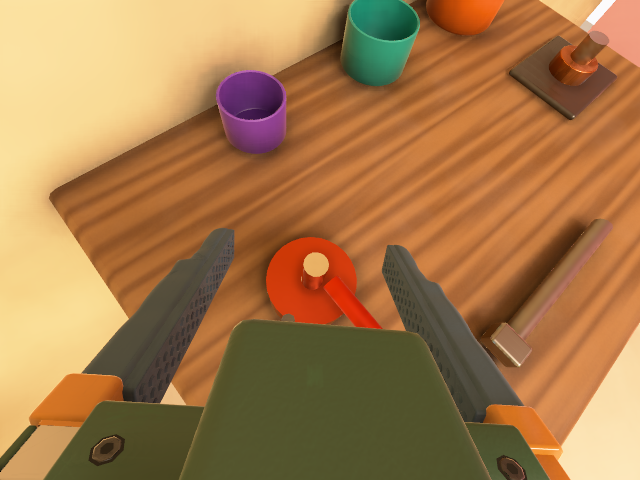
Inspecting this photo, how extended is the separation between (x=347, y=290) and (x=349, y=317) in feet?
0.051

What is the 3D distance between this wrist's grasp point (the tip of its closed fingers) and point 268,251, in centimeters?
9.6

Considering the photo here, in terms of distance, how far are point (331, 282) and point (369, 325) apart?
3.3 centimetres

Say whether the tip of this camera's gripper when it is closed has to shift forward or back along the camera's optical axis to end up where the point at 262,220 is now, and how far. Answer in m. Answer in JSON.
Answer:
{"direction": "forward", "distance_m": 0.098}

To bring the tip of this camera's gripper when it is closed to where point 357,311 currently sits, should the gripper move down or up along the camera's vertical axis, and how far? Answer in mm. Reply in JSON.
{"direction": "down", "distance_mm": 35}

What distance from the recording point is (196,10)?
230 millimetres

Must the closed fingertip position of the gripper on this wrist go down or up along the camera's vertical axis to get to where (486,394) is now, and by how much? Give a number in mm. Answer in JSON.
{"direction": "down", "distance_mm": 34}

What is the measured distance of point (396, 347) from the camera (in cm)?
4.7

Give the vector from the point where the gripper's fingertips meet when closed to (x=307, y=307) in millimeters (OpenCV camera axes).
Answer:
(-4, 41, 49)

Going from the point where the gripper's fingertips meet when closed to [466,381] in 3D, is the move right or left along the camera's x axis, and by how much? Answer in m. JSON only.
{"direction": "right", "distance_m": 0.045}

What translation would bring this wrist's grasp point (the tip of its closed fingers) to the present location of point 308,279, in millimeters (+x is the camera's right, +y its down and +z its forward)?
(-2, 20, 32)

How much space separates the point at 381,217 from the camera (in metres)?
0.279

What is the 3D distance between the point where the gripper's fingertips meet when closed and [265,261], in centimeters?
9.4

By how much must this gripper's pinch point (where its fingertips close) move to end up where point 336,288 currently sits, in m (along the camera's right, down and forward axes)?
(0.015, 0.023, 0.015)

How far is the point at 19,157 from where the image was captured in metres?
0.223

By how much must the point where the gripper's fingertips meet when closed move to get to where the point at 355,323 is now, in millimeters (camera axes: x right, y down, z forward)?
(26, 42, 11)

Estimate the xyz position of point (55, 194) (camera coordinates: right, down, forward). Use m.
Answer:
(-0.220, -0.038, 0.258)

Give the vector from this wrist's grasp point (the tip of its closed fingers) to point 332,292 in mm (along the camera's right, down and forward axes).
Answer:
(13, 25, 15)

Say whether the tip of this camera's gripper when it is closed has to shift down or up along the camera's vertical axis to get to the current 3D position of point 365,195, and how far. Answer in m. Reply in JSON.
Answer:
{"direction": "up", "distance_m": 0.047}
